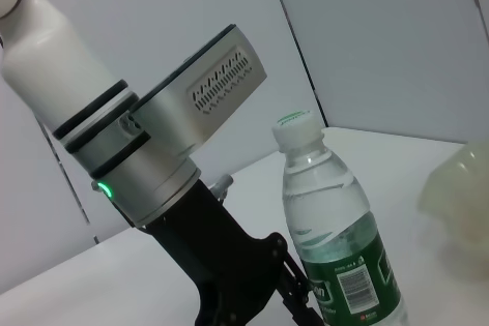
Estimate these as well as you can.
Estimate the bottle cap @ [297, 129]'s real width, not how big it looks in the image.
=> 32 mm
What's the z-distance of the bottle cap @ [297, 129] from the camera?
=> 418 mm
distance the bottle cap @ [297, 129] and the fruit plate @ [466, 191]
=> 216 mm
